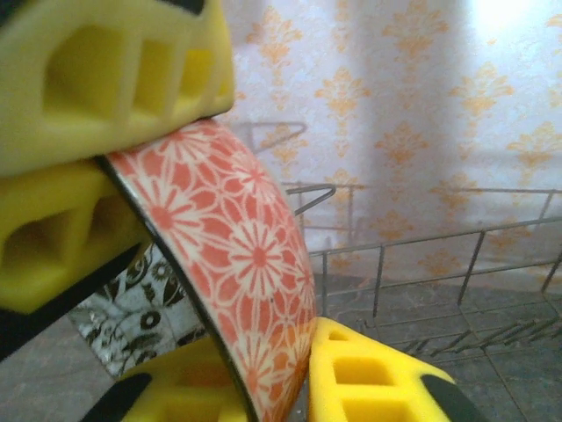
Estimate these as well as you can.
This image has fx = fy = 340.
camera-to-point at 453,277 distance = 19.6 inches
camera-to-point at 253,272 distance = 2.4 inches
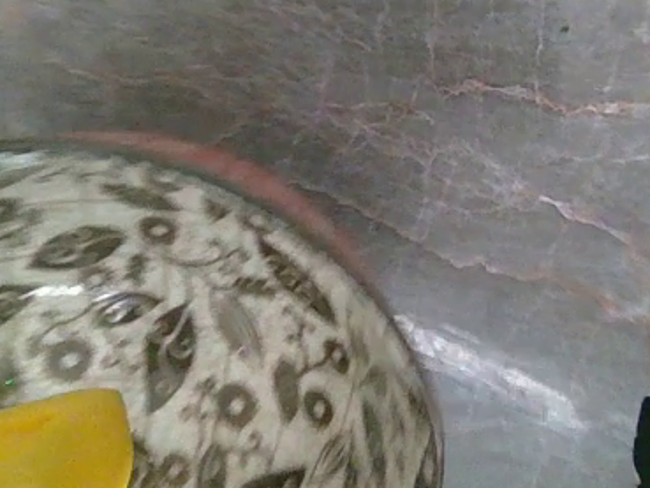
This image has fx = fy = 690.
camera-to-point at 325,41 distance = 5.7 inches
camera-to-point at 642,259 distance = 6.4 inches
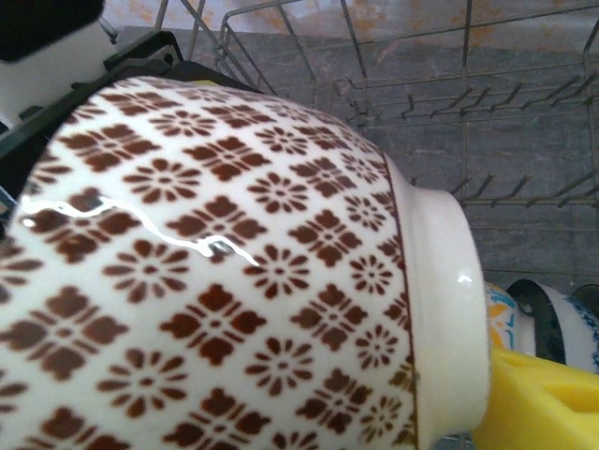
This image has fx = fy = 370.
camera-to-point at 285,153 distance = 2.4 inches
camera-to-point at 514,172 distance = 15.1 inches
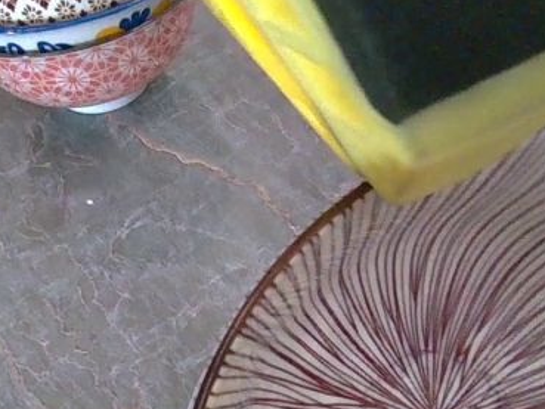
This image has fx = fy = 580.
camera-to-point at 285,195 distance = 9.5 inches
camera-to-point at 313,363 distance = 4.5 inches
